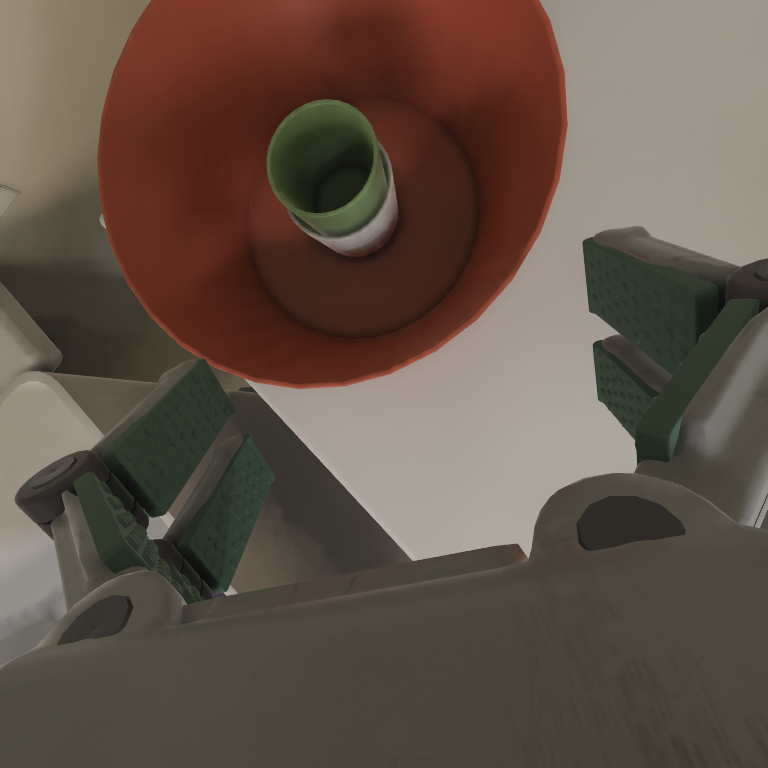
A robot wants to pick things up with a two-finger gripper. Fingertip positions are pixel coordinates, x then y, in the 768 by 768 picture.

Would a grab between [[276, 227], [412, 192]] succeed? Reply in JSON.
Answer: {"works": true}

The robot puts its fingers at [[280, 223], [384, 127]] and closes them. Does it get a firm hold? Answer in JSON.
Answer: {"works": true}

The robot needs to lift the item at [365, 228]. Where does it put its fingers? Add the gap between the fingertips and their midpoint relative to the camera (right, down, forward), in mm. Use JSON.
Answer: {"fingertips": [[278, 232], [403, 141]], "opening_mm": 88, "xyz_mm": [-26, -113, 242]}

